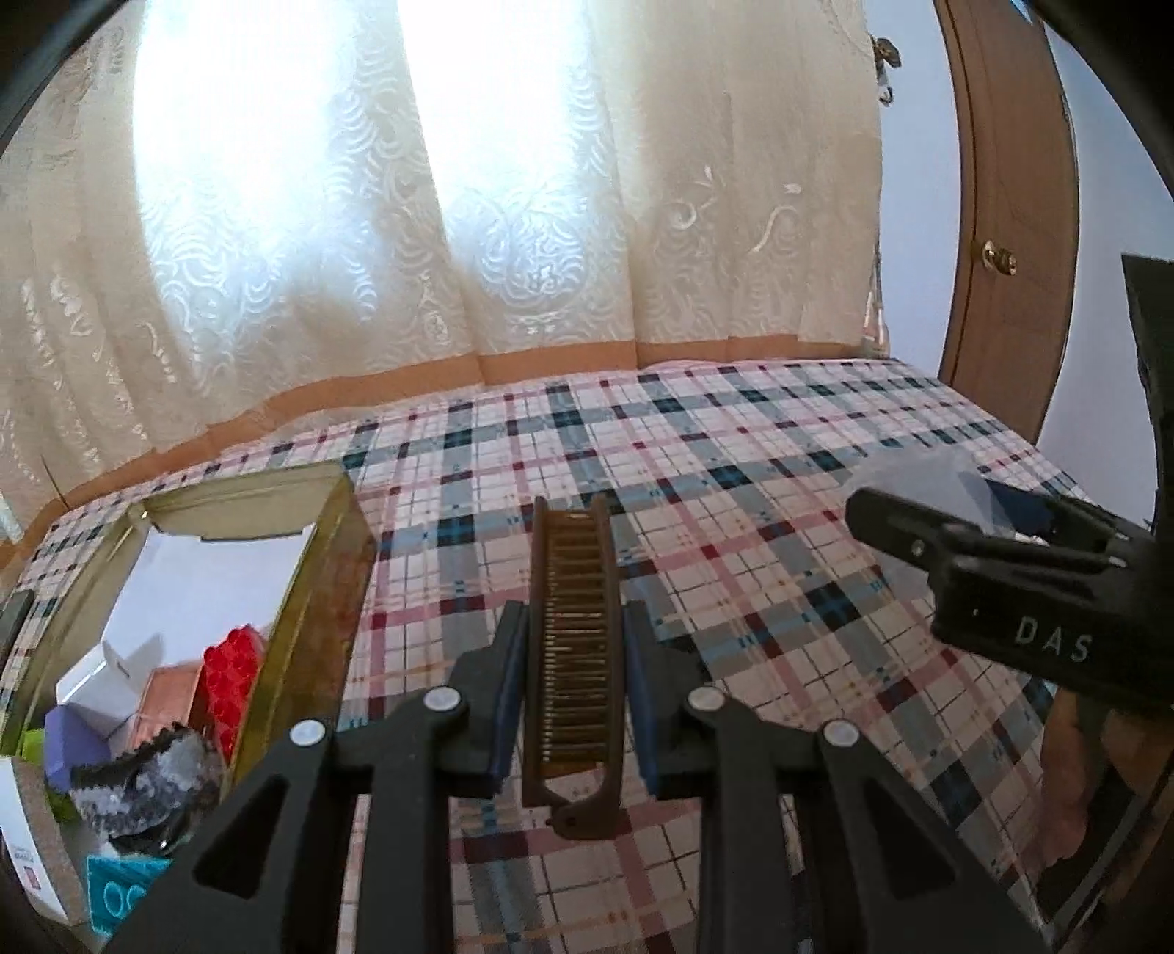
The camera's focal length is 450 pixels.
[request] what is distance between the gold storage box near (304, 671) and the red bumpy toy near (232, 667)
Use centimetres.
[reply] approx. 4.6 cm
